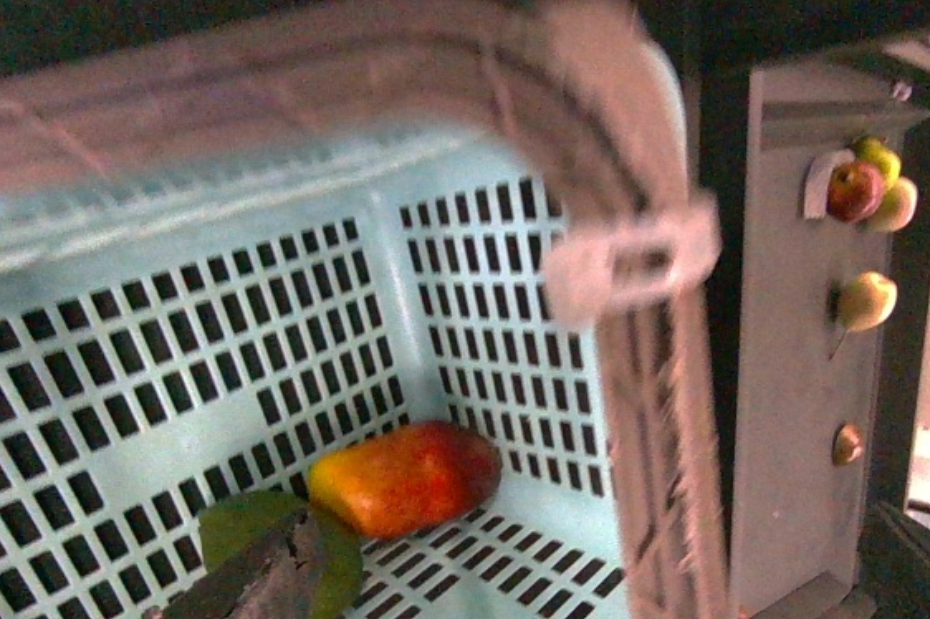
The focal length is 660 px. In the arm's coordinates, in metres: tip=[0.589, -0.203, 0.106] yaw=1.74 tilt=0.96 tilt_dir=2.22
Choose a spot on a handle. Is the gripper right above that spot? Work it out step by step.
Handle: at (654, 494)
Going straight down, the gripper lands at: (1, 373)
Gap right in the image ≈ 0.006 m
Gap up in the image ≈ 0.005 m (as if seen from straight overhead; perspective puts the point's pixel below the landing spot)
Image right, in the arm's axes = (cos(yaw), sin(yaw)) = (cos(1.74), sin(1.74)) = (-0.168, 0.986)
Image up, in the arm's axes = (-sin(yaw), cos(yaw)) = (-0.986, -0.168)
Move = gap right × image right + gap up × image up = 0.006 × (-0.168, 0.986) + 0.005 × (-0.986, -0.168) = (-0.006, 0.005) m
Goal = tip + move = (0.589, -0.203) + (-0.006, 0.005) = (0.583, -0.198) m
Distance to move = √((-0.006)² + 0.005²) = 0.008 m
Lined up (within 0.02 m)? 0.008 < 0.02, so yes
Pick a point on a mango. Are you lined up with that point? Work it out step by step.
Mango: at (407, 479)
Going straight down, the gripper lands at: (1, 373)
Gap right in the image ≈ 0.166 m
Gap up in the image ≈ -0.064 m
Image right, in the arm's axes = (cos(yaw), sin(yaw)) = (cos(1.74), sin(1.74)) = (-0.168, 0.986)
Image up, in the arm's axes = (-sin(yaw), cos(yaw)) = (-0.986, -0.168)
Move = gap right × image right + gap up × image up = 0.166 × (-0.168, 0.986) + (-0.064) × (-0.986, -0.168) = (0.035, 0.174) m
Goal = tip + move = (0.589, -0.203) + (0.035, 0.174) = (0.624, -0.029) m
Distance to move = √(0.035² + 0.174²) = 0.177 m
Lined up (within 0.02 m)? 0.177 ≥ 0.02, so no
